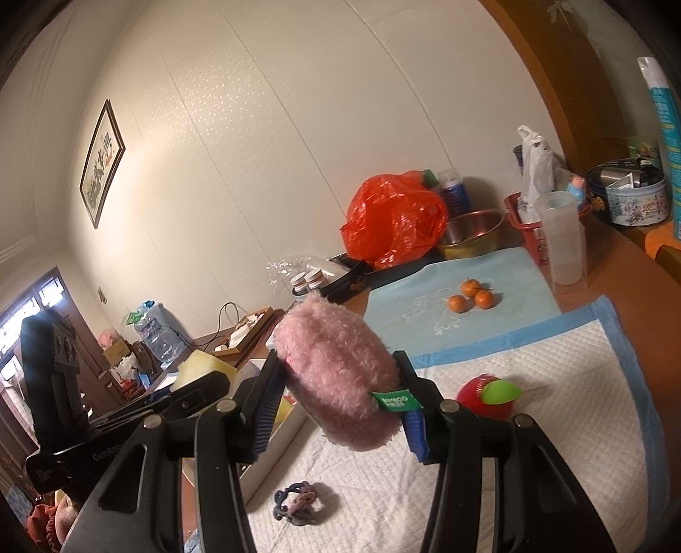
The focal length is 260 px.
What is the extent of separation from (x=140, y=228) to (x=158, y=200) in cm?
34.4

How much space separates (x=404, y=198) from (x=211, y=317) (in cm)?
133.1

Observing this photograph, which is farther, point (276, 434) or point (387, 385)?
point (276, 434)

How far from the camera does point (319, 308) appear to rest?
11.5 centimetres

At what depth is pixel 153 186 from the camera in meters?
1.084

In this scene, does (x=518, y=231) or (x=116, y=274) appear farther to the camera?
(x=116, y=274)

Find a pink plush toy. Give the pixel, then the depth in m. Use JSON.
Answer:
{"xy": [336, 374], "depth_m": 0.093}

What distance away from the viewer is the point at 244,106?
748mm

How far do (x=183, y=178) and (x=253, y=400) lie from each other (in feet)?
4.179

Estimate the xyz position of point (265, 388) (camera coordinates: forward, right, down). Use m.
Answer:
(0.085, -0.026, 0.036)

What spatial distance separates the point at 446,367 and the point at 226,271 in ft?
3.643

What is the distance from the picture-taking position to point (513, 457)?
0.049 meters

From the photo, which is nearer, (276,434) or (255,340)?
(276,434)

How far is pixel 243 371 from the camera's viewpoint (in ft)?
1.869

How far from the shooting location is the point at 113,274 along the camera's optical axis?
1785mm

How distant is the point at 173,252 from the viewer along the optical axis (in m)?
1.274

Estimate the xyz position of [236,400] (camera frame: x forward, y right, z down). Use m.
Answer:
(0.078, -0.034, 0.038)

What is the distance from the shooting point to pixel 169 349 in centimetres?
154.3
